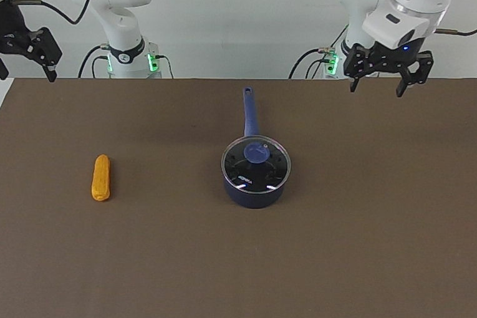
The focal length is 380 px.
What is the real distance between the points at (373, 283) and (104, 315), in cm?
59.4
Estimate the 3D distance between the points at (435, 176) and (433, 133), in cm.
15.3
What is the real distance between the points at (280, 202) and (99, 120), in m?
0.585
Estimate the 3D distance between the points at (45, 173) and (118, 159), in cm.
19.1
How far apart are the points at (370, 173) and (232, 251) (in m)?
0.432
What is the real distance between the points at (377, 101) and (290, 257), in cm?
58.1
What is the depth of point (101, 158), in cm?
101.2
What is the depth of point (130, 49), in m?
1.279
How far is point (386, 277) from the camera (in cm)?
86.9
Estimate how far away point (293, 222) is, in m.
0.949
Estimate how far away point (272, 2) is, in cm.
174.8
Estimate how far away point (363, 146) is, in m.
1.087
